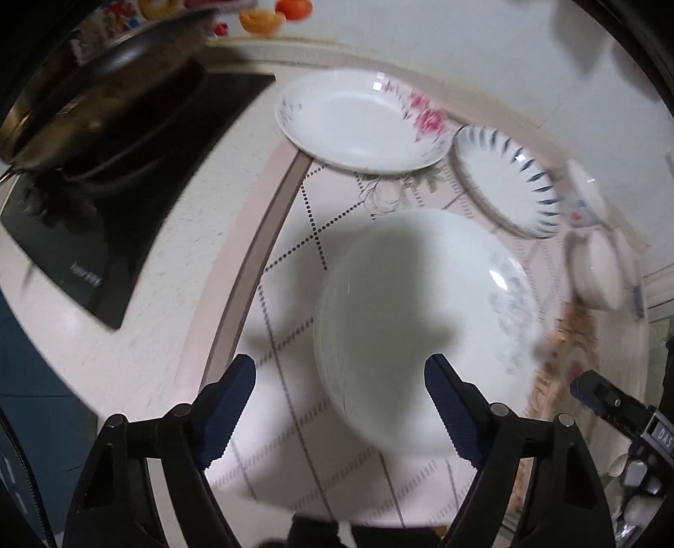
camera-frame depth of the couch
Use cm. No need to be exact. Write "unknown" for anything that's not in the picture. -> unknown
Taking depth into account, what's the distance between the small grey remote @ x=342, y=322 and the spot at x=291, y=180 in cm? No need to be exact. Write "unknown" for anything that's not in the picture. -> unknown
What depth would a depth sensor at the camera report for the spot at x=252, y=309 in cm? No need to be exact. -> Roughly 20 centimeters.
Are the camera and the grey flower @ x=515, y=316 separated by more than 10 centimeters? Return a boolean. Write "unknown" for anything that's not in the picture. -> True
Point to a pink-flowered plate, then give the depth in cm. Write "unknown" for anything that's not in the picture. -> x=358, y=120, 28 centimeters
